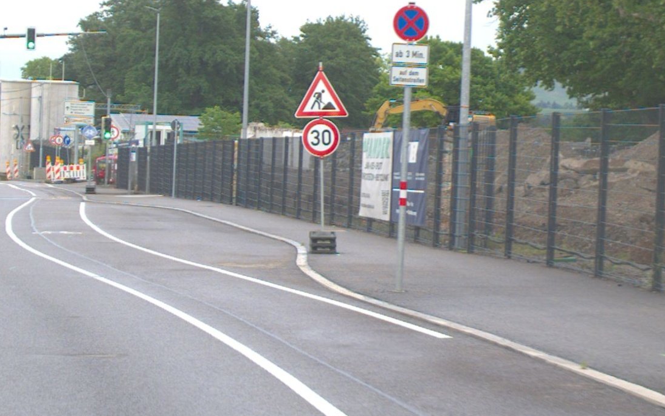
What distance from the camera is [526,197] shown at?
30.9 meters

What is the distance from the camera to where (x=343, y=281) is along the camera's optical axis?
24904 mm

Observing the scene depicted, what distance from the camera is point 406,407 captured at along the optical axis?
1271 centimetres

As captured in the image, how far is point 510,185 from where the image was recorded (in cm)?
3206

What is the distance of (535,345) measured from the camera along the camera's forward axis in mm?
16568

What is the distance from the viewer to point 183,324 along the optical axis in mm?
18873

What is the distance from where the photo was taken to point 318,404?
507 inches

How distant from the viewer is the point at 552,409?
1266 cm

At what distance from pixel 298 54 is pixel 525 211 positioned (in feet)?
15.0

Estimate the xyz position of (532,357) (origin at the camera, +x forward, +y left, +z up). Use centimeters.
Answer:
(1590, -152, -113)

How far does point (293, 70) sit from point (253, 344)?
644 inches

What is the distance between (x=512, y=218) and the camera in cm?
3236

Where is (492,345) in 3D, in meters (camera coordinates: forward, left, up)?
(16.94, -1.30, -1.10)

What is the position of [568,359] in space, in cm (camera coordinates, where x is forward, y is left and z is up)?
(1538, -174, -110)
